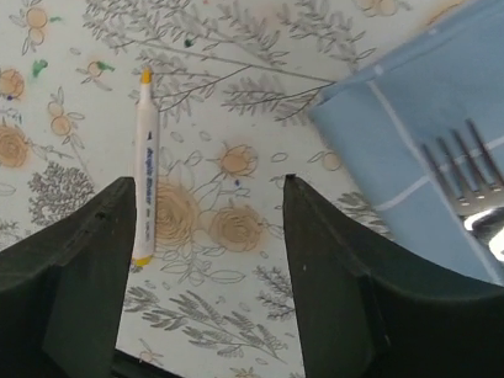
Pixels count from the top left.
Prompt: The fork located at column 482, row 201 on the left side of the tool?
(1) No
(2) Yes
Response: 1

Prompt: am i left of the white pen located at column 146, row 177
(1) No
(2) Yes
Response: 1

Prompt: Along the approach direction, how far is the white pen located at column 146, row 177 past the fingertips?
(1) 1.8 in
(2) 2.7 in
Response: 2

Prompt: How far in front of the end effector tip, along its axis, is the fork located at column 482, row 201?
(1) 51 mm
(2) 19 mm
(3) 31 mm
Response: 3

